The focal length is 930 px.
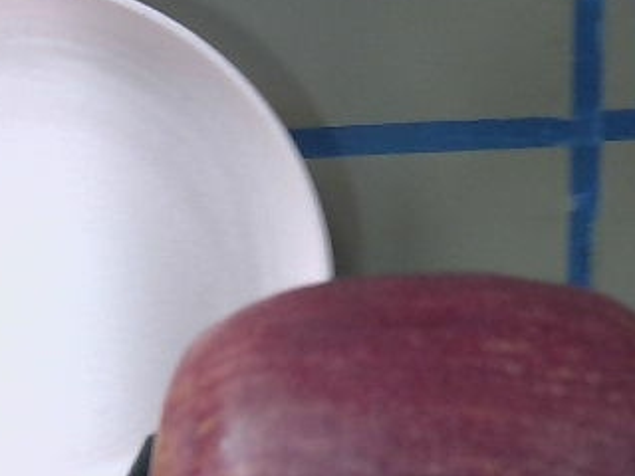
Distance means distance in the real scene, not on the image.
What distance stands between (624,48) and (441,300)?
20.1 centimetres

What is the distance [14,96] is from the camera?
290 mm

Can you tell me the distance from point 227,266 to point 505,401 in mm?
196

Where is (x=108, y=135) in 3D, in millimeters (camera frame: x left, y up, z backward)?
(65, 32, -292)

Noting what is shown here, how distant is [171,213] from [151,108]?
0.034m

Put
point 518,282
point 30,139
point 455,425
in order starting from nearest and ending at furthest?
point 455,425, point 518,282, point 30,139

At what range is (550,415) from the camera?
0.108 metres

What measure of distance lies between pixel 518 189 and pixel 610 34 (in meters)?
0.056

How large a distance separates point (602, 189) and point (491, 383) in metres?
0.206

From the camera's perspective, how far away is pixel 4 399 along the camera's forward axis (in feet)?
1.001

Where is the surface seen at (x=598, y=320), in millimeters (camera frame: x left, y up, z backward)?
(-38, -11, -123)

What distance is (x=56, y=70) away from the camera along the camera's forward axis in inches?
11.31

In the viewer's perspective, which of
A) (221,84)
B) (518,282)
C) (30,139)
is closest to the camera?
(518,282)

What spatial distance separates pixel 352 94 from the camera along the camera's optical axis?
0.976 feet

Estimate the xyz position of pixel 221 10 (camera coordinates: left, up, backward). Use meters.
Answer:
(0.030, 0.072, -0.295)

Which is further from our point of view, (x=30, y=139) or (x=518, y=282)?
(x=30, y=139)

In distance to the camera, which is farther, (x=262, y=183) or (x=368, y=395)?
(x=262, y=183)

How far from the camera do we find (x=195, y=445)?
0.116m

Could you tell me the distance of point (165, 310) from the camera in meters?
0.301

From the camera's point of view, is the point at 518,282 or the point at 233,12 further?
the point at 233,12

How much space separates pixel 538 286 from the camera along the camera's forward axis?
0.131 meters

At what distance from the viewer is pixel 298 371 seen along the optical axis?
0.115 meters

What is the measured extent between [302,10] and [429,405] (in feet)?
0.681
